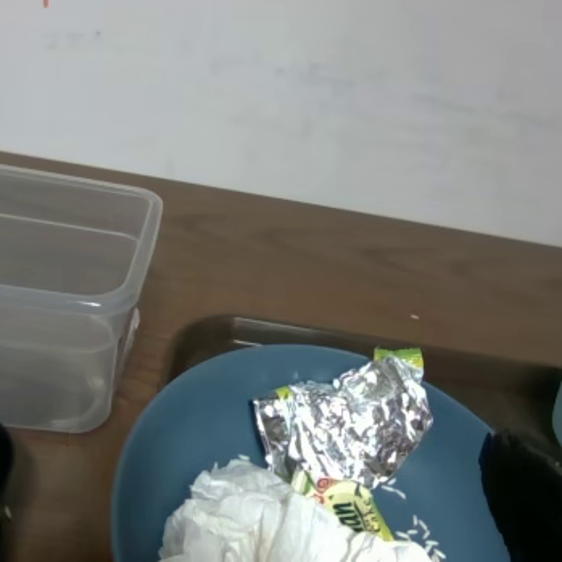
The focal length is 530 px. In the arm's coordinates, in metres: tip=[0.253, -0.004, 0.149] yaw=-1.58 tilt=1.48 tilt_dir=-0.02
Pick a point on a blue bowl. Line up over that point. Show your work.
Blue bowl: pixel (192, 432)
Spot straight below the gripper: below the image
Error right in the image: about 0.004 m
Error up in the image: about 0.125 m
Image right, in the arm's axes = (cos(yaw), sin(yaw)) = (cos(-1.58), sin(-1.58)) = (-0.009, -1.000)
Image up, in the arm's axes = (-sin(yaw), cos(yaw)) = (1.000, -0.009)
Move = error right * image right + error up * image up = 0.004 * (-0.009, -1.000) + 0.125 * (1.000, -0.009) = (0.125, -0.005) m
Goal = tip + move = (0.253, -0.004) + (0.125, -0.005) = (0.378, -0.009) m
Distance to move = sqrt(0.125^2 + (-0.005)^2) = 0.125 m
Lined up to begin with (within 0.02 m)? 0.125 >= 0.02, so no
